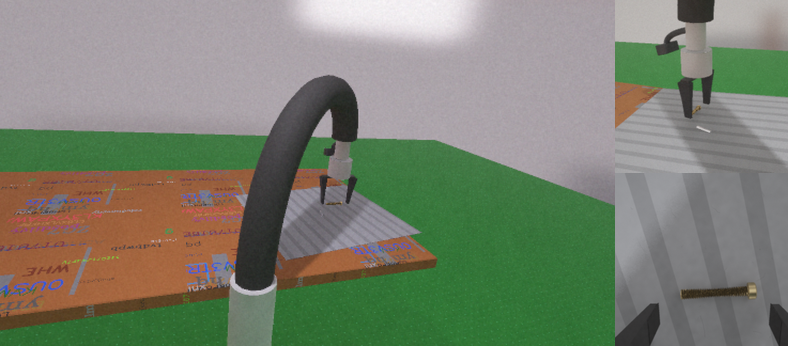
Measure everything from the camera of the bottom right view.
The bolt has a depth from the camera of 15 centimetres.
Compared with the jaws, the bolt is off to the right.
